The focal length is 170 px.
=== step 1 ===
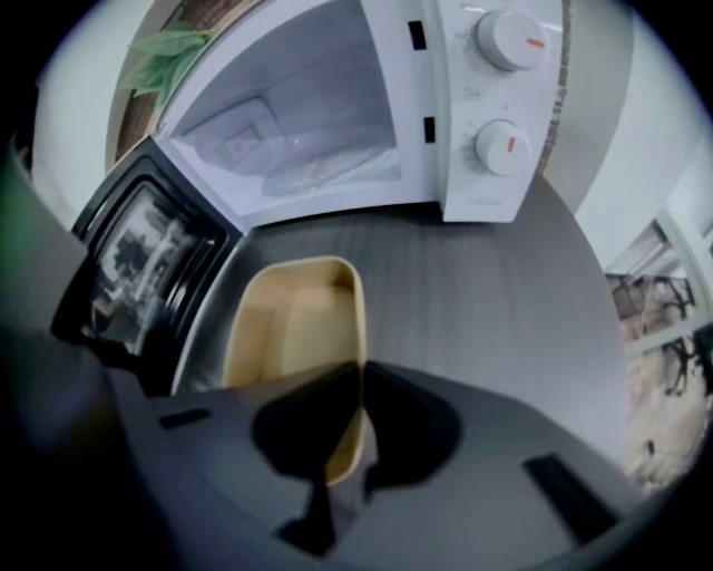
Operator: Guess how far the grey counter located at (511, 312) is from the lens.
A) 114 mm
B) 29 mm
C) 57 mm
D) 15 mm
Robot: A
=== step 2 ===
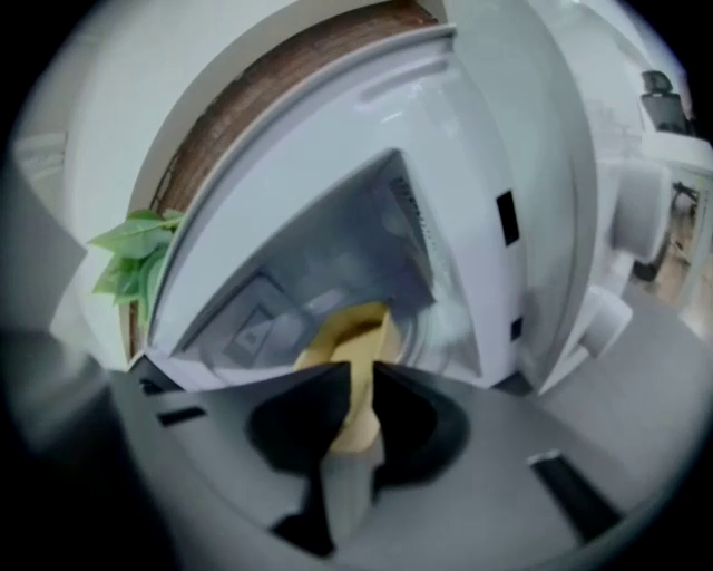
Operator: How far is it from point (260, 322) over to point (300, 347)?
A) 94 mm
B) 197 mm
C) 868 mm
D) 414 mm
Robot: A
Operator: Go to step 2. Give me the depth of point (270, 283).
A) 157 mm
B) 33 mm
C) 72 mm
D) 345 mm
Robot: D
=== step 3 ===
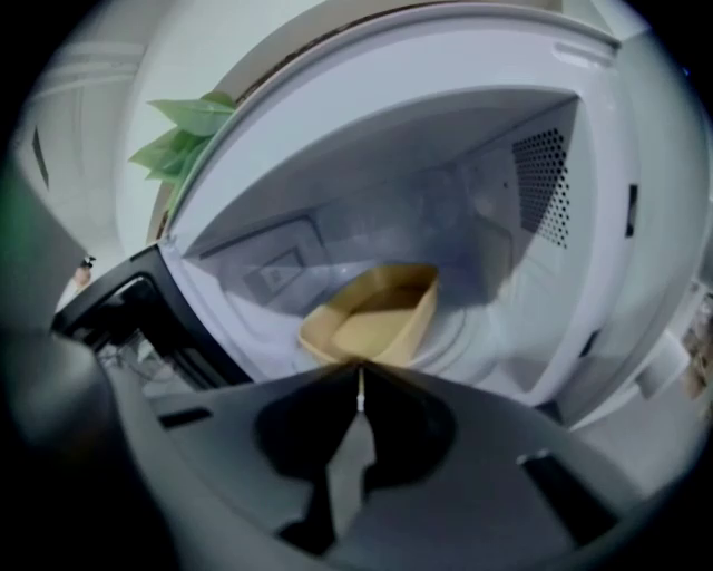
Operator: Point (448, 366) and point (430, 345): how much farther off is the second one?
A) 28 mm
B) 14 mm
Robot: A
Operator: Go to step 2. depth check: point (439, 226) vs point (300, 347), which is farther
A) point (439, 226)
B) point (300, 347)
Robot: B
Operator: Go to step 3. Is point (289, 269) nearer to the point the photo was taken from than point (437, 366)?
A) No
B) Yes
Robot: A
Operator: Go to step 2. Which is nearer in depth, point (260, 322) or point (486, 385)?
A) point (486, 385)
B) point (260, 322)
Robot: A
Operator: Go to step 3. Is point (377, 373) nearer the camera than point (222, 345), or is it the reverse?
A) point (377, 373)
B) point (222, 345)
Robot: A
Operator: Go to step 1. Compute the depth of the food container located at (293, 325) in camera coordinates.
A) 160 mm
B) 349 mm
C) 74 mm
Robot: A
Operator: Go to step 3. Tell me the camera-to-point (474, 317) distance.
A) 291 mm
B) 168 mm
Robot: B
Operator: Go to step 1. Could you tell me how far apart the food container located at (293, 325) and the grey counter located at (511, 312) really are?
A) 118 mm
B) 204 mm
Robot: B
